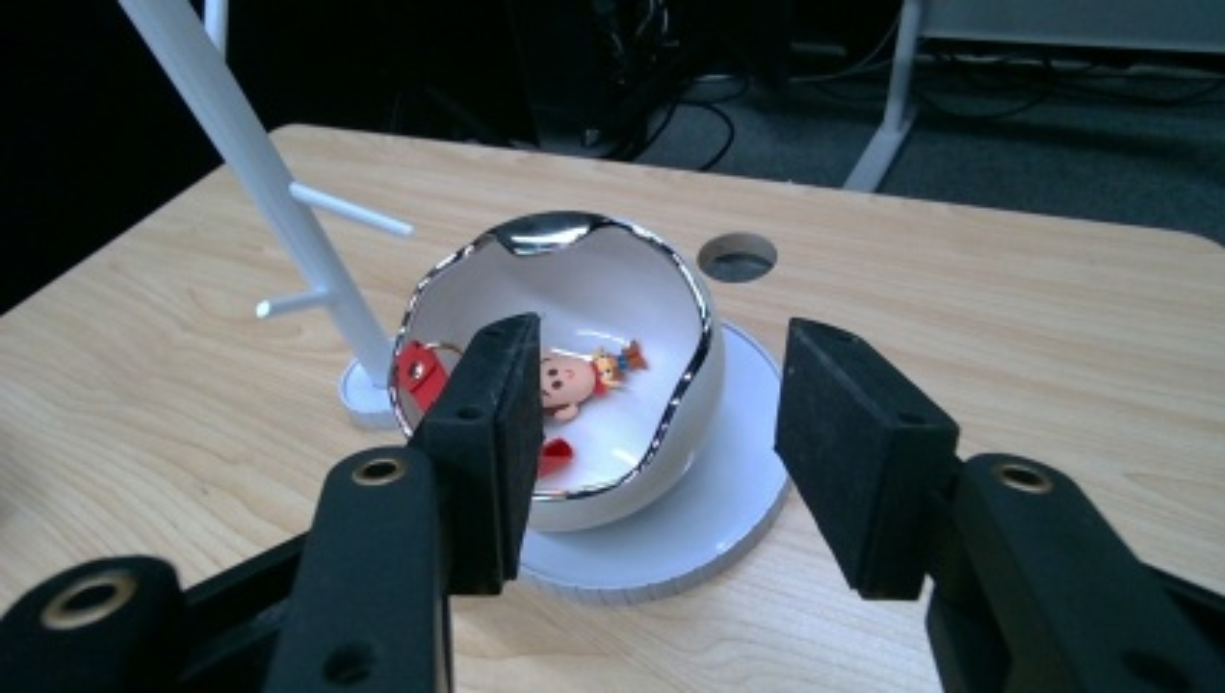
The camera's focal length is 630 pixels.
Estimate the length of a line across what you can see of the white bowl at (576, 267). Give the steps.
Physical size ≈ 12.9 cm
Edge pixels: (482, 234), (678, 480)
Size in pixels = √((678 − 482)² + (480 − 234)²) = 315 px
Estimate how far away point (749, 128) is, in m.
1.687
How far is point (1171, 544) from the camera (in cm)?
24.1
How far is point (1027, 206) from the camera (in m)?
1.319
